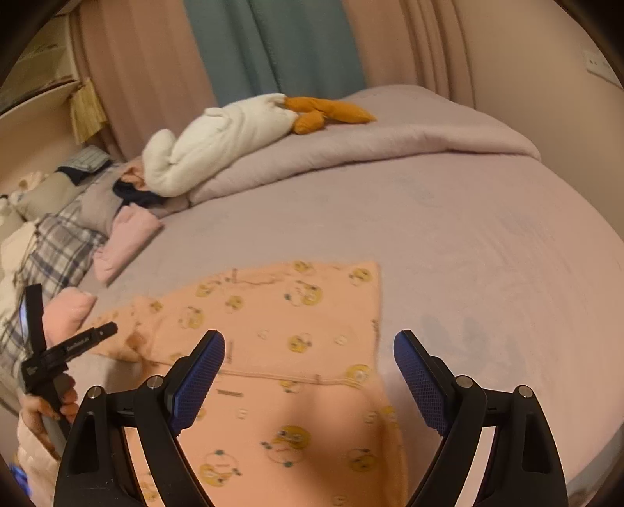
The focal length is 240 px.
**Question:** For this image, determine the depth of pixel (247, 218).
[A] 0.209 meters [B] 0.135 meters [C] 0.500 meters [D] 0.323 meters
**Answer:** C

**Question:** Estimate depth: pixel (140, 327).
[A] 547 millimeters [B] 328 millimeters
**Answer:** B

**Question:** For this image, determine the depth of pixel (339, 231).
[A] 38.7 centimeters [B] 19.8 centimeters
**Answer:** A

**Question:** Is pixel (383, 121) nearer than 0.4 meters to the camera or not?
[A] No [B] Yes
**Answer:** A

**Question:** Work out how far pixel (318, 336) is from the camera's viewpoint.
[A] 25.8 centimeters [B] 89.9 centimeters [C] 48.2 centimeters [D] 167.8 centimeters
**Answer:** A

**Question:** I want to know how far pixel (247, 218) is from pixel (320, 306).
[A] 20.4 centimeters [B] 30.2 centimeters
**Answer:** B

